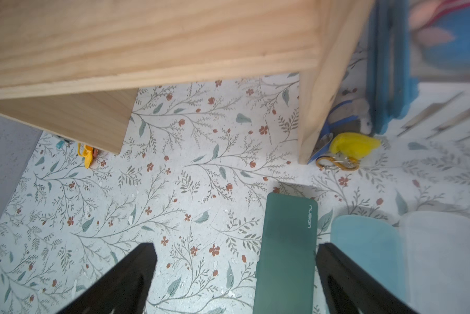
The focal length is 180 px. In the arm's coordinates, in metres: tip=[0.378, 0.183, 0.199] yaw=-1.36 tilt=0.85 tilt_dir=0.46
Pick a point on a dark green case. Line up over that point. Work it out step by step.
Dark green case: at (286, 250)
Where the gripper would land: (267, 235)
Error right in the image ~ 0.022 m
Error up in the image ~ -0.016 m
Image right, in the arm's axes = (cos(yaw), sin(yaw)) = (cos(-1.36), sin(-1.36)) = (0.209, -0.978)
Image up, in the arm's axes = (-sin(yaw), cos(yaw)) = (0.978, 0.209)
Move = error right * image right + error up * image up = 0.022 * (0.209, -0.978) + (-0.016) * (0.978, 0.209) = (-0.011, -0.025) m
Target = tip + move = (0.378, 0.183) + (-0.011, -0.025) = (0.367, 0.158) m
Length of the move = sqrt((-0.011)**2 + (-0.025)**2) = 0.027 m
Already lined up (within 0.02 m)? 0.027 >= 0.02, so no
